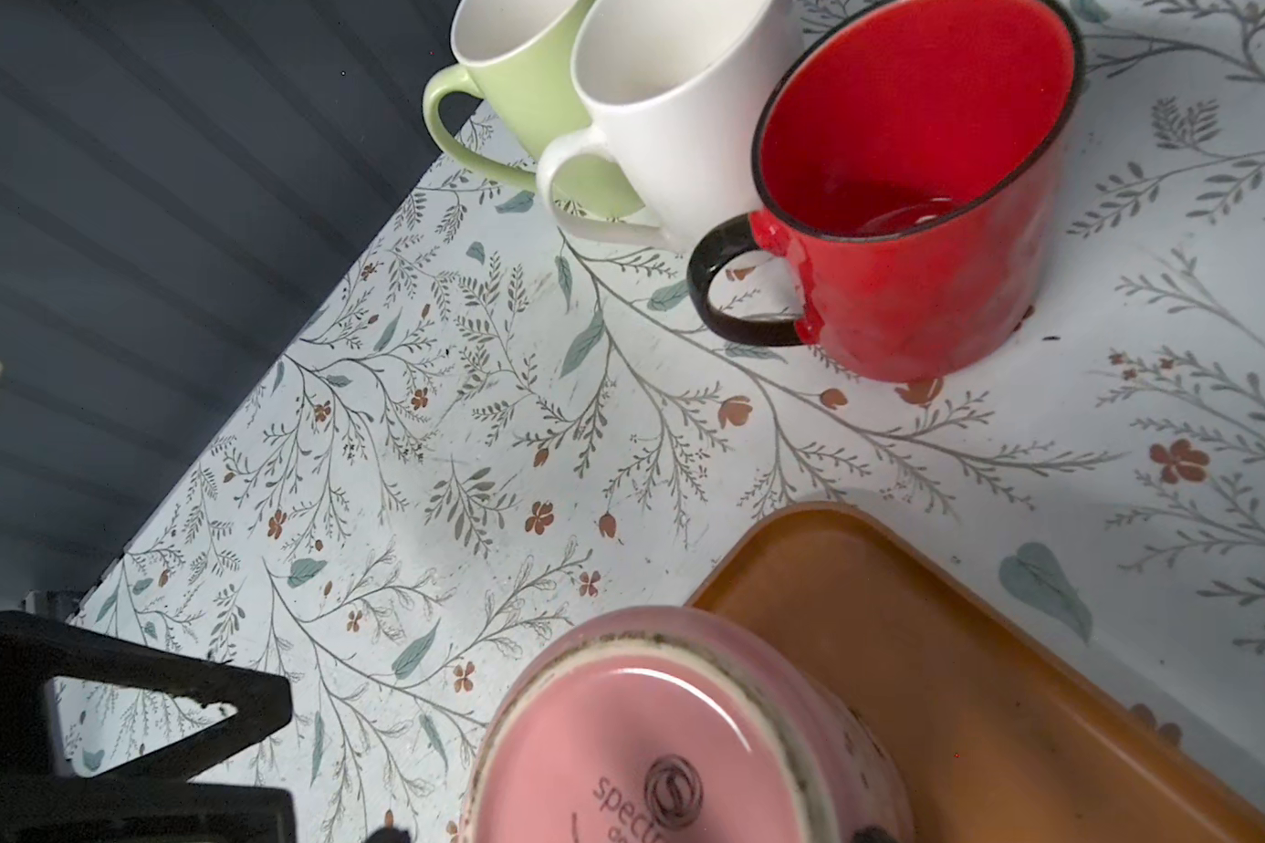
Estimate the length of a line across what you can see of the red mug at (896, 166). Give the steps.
Actual size ≈ 9.2 cm
Endpoints: (756, 130), (1052, 208)
Apparent size = sqrt((1052 - 756)^2 + (208 - 130)^2) = 306 px
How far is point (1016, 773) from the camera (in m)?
0.18
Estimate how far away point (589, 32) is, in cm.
23.9
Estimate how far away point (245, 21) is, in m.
0.41
